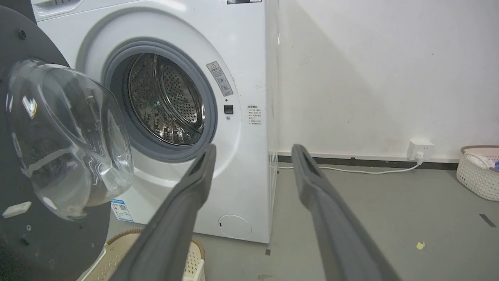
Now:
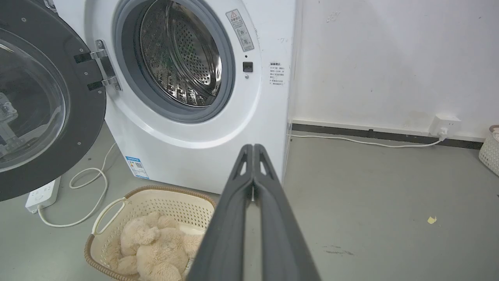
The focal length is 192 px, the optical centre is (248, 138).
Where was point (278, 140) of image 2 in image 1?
[261, 176]
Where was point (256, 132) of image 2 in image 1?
[240, 169]
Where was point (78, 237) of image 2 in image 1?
out of view
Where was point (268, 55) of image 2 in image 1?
[245, 99]
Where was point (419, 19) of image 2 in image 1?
[381, 58]
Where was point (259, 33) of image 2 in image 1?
[236, 81]
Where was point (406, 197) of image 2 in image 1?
[393, 224]
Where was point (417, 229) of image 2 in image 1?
[408, 256]
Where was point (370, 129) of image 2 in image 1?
[352, 157]
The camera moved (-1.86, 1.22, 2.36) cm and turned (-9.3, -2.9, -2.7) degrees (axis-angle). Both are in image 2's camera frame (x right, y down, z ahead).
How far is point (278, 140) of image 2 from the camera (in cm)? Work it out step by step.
In image 1: (261, 176)
Lens distortion: small
Without the rotation = (261, 176) rotated by (9.3, 2.9, 2.7) degrees = (269, 145)
Parallax in x = 269 − 278 = -9 px, too small to triangulate
Estimated depth ≈ 49.7 cm
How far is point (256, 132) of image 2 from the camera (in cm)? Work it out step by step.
In image 1: (240, 169)
Lens distortion: small
Without the rotation = (240, 169) rotated by (9.3, 2.9, 2.7) degrees = (249, 137)
Parallax in x = 249 − 256 = -7 px, too small to triangulate
Estimated depth ≈ 50.1 cm
